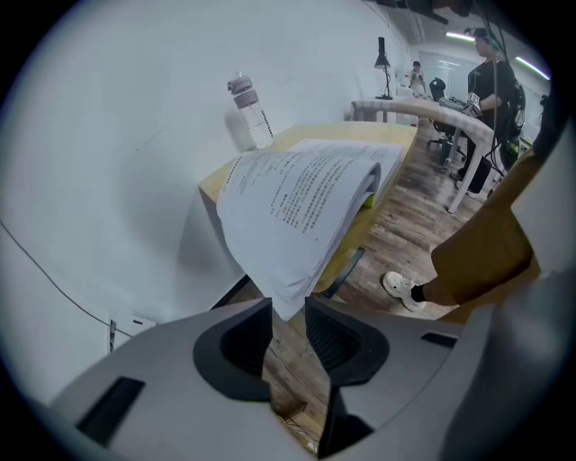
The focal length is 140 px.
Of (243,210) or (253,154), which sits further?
(253,154)

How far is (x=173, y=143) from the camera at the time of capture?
0.361 metres

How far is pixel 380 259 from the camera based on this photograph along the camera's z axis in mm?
761

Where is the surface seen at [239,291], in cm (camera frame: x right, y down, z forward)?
(-33.9, 43.9, 91.0)

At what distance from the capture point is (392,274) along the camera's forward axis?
63.8cm

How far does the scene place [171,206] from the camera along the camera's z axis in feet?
1.483

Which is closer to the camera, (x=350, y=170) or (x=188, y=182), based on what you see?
(x=350, y=170)

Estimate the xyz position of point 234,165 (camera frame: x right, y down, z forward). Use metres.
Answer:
(-0.108, -0.135, 0.255)

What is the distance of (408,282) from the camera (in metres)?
0.564

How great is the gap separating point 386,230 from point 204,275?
1.231m

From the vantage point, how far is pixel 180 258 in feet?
1.815

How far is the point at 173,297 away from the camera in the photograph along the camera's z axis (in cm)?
58.3

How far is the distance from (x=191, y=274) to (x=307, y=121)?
3.599 ft

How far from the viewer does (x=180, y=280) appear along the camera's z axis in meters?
0.584

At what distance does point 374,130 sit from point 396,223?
81.7 cm

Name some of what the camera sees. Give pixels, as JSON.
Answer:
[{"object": "clear bottle", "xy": [245, 112]}]

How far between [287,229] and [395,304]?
0.853 m
